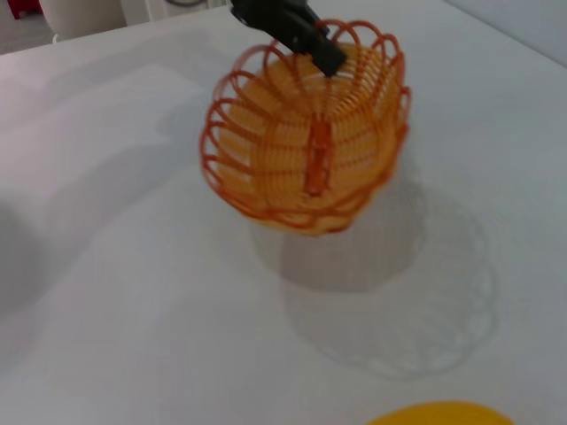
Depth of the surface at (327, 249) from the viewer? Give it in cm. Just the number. 35.9
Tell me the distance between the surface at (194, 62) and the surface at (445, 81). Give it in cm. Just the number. 27.1
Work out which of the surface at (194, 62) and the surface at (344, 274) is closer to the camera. surface at (344, 274)
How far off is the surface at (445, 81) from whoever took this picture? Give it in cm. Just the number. 51.7
